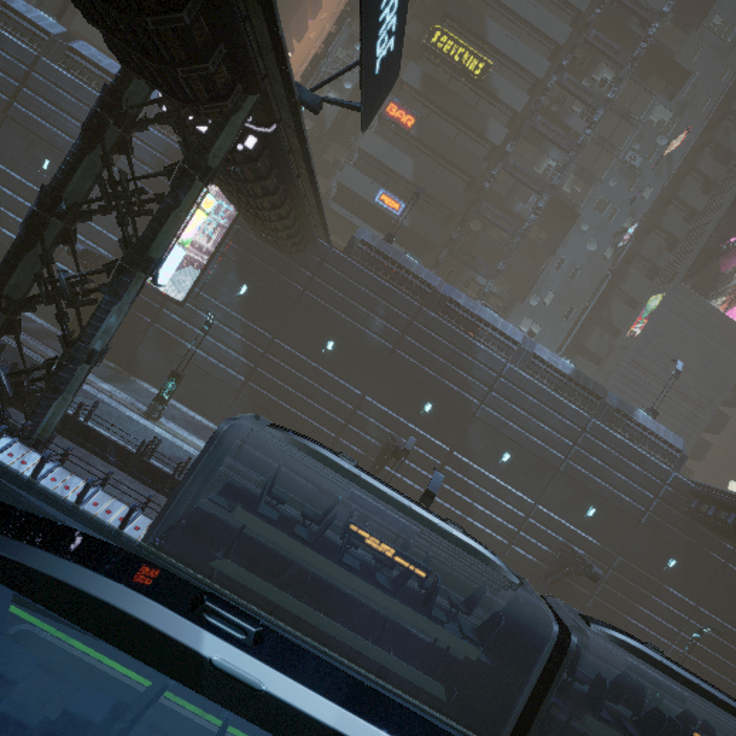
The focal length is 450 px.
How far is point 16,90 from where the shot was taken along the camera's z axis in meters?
25.8

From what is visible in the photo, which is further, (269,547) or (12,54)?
(12,54)

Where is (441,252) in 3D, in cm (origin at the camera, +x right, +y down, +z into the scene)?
(588, -904, 3638)

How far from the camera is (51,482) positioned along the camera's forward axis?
11669mm

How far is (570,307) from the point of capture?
38.8 m

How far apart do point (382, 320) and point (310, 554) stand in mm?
18679

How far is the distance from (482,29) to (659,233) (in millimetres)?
22838

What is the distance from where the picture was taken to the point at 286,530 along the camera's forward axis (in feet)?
32.6

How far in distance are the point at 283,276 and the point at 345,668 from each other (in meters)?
21.0

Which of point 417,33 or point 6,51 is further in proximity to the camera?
point 417,33

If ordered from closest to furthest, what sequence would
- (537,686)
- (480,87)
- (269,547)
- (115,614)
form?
(115,614), (537,686), (269,547), (480,87)

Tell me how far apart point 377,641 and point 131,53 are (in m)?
14.1

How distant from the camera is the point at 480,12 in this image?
35739 millimetres

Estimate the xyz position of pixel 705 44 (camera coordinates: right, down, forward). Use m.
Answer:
(28.59, -27.15, 38.95)

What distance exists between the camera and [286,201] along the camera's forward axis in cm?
1835

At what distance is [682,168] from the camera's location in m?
42.0

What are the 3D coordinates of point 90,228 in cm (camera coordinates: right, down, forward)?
(-1491, -745, 2572)

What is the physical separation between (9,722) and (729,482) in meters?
69.4

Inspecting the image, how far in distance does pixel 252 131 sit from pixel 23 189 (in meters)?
19.1

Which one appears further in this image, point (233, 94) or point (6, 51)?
point (6, 51)

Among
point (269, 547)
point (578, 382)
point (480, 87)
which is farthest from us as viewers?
point (480, 87)

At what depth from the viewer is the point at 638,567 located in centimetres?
2634

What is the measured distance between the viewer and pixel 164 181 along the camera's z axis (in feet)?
84.6
